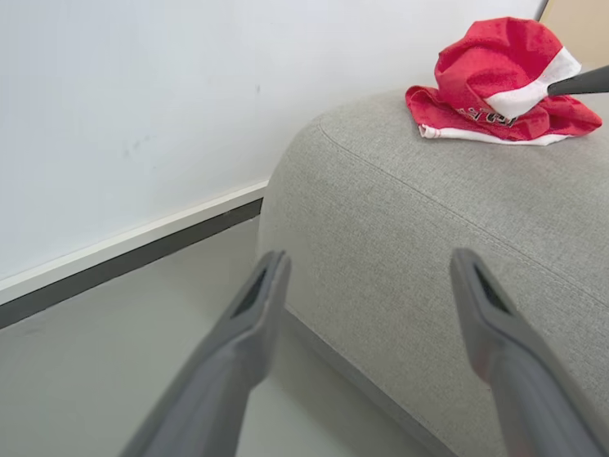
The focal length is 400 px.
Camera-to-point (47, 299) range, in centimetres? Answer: 57.0
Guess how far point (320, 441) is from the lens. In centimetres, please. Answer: 48.6
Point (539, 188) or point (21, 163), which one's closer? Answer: point (539, 188)
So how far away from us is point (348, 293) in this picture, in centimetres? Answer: 40.5
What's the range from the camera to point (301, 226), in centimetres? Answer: 42.9
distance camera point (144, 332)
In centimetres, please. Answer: 57.3
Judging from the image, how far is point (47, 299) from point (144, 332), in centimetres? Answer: 13.2
